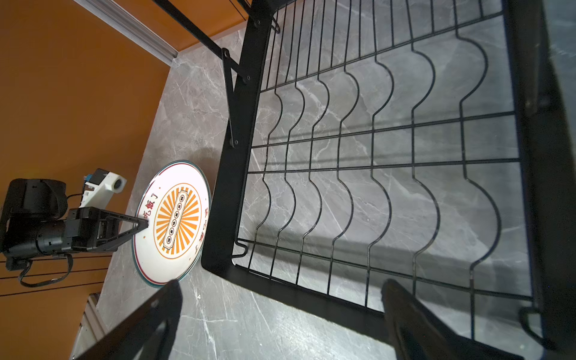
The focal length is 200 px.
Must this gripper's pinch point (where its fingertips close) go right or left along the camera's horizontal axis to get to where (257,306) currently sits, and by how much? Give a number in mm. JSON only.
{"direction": "left", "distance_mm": 34}

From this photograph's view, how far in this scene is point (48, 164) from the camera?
0.493 metres

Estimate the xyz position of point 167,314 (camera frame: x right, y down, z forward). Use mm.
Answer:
(-47, 53, 83)

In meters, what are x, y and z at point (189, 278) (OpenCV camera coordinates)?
(-0.165, 0.171, 0.361)

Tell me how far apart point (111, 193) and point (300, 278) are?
15.85 inches

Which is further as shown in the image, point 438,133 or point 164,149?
point 164,149

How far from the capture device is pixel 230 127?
27.3 centimetres

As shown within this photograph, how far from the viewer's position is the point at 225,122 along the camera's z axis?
1.342 ft

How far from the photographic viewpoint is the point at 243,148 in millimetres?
295

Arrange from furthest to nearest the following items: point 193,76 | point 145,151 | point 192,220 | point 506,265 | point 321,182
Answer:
point 145,151, point 193,76, point 192,220, point 321,182, point 506,265

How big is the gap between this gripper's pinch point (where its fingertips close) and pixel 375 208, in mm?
158

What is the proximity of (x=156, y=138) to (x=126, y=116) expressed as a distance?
13.1 cm

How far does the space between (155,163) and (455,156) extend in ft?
2.013

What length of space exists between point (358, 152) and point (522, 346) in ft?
0.609

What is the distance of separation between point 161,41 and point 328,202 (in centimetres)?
71.9

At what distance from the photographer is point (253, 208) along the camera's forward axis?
31.2 cm

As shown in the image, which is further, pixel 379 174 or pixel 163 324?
pixel 379 174

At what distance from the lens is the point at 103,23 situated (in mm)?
546

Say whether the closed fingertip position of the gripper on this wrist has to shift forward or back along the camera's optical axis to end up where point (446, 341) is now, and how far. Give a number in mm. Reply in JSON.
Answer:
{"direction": "back", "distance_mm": 33}

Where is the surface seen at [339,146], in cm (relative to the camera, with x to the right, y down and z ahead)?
(7.2, -3.4, 25.1)

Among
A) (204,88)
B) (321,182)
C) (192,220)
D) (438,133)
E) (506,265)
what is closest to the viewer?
(506,265)

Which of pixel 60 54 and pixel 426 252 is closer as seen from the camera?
pixel 426 252

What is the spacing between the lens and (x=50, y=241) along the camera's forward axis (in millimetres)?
334

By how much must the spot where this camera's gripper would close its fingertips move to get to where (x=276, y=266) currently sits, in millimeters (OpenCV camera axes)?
(-8, 62, 174)

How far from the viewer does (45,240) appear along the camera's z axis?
13.09 inches

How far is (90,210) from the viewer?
346mm

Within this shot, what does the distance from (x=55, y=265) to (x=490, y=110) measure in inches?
35.58
